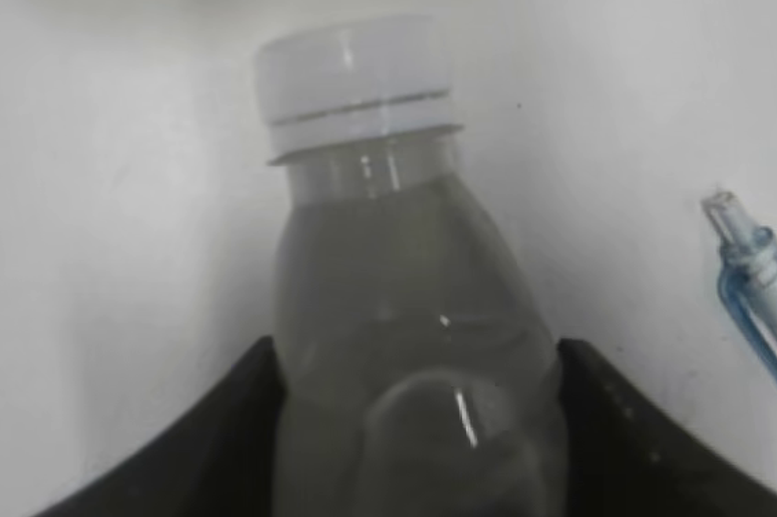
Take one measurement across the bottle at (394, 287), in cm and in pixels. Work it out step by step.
Physical span ≈ 5.1 cm
Endpoints: (277, 292), (523, 283)
Span in pixels = √((523 − 277)² + (292 − 283)²) = 246 px
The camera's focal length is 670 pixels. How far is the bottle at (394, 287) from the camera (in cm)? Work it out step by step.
Distance from the camera = focal length × physical span / span in pixels = 670 × 5.1 / 246 = 13.9 cm
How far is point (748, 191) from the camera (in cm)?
14.5
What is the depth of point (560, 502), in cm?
10.8
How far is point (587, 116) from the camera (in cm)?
14.1
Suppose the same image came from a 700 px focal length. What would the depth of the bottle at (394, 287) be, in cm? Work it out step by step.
Distance from the camera = focal length × physical span / span in pixels = 700 × 5.1 / 246 = 14.5 cm
